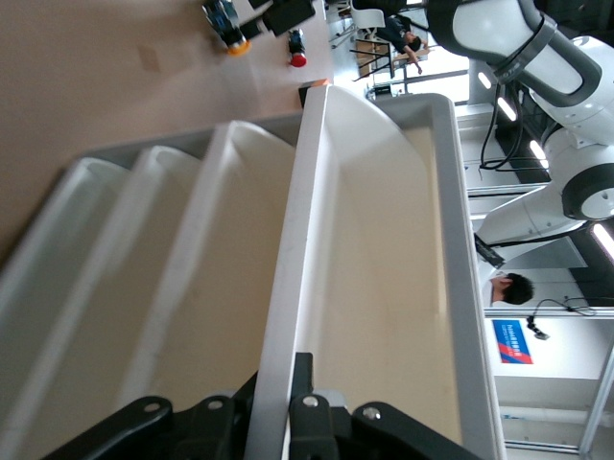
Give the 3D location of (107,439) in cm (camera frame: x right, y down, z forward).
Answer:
(-5.3, 5.4, 9.7)

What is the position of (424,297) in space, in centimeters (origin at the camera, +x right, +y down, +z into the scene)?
(6.1, 3.4, 19.8)

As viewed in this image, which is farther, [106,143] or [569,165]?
[569,165]

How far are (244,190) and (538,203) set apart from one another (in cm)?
63.3

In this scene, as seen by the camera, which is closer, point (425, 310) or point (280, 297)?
point (280, 297)

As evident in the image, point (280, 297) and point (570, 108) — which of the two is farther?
point (570, 108)

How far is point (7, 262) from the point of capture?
0.246 metres

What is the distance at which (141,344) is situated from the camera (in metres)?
0.163

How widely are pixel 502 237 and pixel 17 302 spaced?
765 mm

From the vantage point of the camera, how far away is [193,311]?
0.177m

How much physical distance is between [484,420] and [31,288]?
0.264 metres

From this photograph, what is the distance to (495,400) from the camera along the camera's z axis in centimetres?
13.2

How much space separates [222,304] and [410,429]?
113mm

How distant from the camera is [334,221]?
0.663 feet

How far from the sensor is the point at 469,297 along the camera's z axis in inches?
5.86

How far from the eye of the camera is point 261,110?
0.667 metres

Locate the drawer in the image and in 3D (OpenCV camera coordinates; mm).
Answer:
[384, 287], at (42, 31, 211)

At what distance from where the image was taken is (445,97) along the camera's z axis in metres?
0.213
